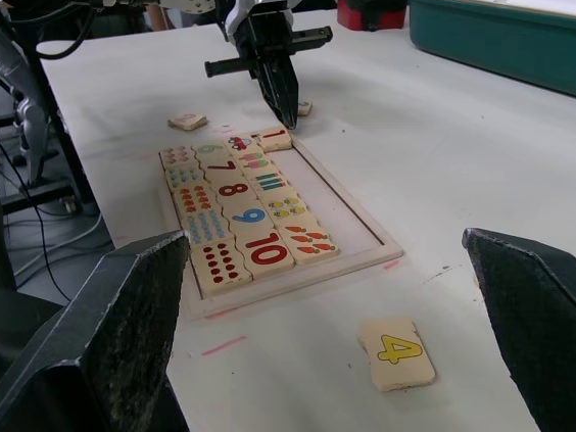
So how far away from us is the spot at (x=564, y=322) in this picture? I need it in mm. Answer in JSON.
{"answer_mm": 66}

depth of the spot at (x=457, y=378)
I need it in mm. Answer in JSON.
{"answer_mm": 175}

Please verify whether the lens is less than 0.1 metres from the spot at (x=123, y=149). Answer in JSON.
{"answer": false}

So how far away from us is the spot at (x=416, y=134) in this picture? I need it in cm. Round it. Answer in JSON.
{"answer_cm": 37}

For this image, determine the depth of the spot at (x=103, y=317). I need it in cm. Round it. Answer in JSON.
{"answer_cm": 6}

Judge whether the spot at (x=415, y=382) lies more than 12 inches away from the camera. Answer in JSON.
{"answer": false}

